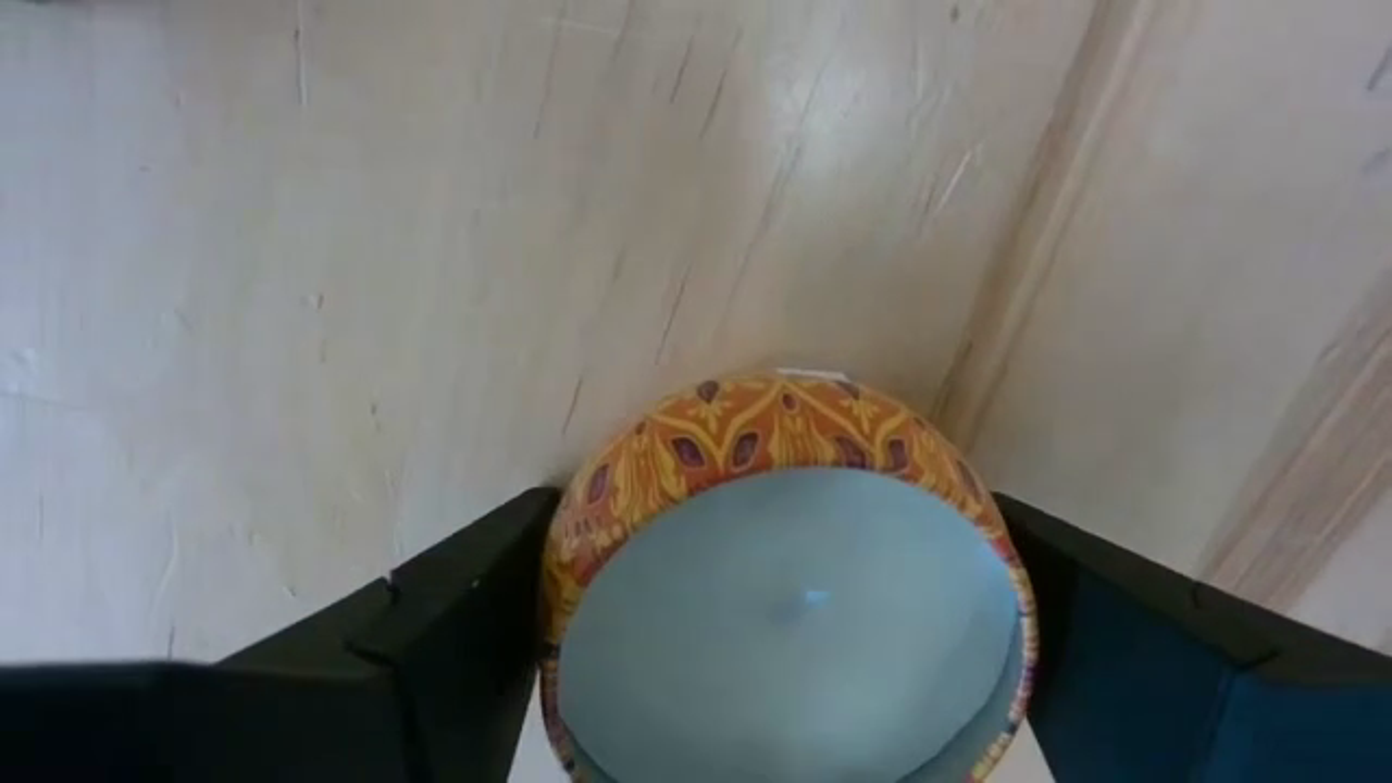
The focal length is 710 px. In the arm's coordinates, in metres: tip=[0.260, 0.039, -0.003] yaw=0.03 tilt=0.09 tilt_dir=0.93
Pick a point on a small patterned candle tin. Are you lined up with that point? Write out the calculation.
Small patterned candle tin: at (788, 575)
Spot straight below the gripper: (767, 520)
Offset right in the image ~ -0.002 m
Offset up in the image ~ 0.006 m (as if seen from straight overhead; perspective puts the point's pixel below the landing spot)
Image right, in the arm's axes = (cos(yaw), sin(yaw)) = (cos(0.03), sin(0.03)) = (1.000, 0.030)
Image up, in the arm's axes = (-sin(yaw), cos(yaw)) = (-0.030, 1.000)
Move = offset right * image right + offset up * image up = -0.002 * (1.000, 0.030) + 0.006 * (-0.030, 1.000) = (-0.002, 0.006) m
New position = tip + move = (0.260, 0.039) + (-0.002, 0.006) = (0.258, 0.045) m
Length of the move = sqrt((-0.002)**2 + 0.006**2) = 0.006 m
Lined up (within 0.02 m)? 0.006 < 0.02, so yes
